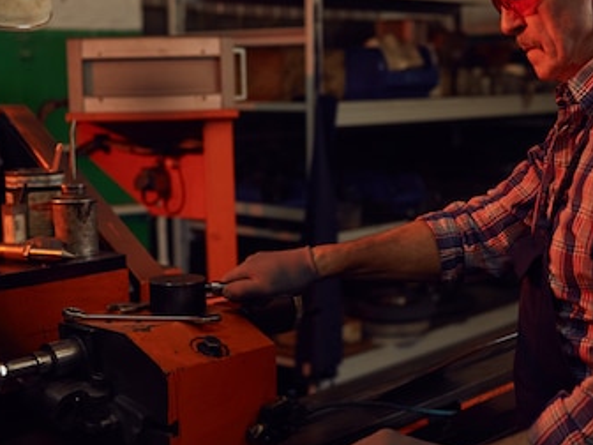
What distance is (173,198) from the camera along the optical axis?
256 cm

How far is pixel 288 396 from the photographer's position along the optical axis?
1.24 meters

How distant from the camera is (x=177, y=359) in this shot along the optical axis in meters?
1.11

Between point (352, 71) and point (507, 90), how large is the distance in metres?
0.82

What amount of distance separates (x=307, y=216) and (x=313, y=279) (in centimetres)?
155

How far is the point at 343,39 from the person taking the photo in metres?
3.76

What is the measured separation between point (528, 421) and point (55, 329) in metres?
0.62

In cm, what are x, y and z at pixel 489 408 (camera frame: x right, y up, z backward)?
(29, -28, -151)

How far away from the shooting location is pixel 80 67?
2.33 metres

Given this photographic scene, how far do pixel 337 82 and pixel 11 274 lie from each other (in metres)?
2.03

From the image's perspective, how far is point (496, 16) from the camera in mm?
4263

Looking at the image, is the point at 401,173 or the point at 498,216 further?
the point at 401,173

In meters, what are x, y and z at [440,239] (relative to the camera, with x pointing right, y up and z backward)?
(0.22, -0.03, -1.51)

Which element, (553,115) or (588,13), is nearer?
(588,13)

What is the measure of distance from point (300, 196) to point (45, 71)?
0.89 m

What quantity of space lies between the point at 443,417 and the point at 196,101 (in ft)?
3.86

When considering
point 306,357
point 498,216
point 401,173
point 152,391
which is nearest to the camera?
point 152,391

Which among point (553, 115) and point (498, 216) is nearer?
point (498, 216)

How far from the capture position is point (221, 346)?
3.81 feet

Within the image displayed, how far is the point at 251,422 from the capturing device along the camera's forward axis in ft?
3.87

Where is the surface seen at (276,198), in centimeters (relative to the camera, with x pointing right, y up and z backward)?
(-7, 8, -325)

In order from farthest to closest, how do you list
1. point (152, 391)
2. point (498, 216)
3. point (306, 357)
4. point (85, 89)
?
point (306, 357)
point (85, 89)
point (498, 216)
point (152, 391)

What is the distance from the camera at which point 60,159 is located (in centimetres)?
147
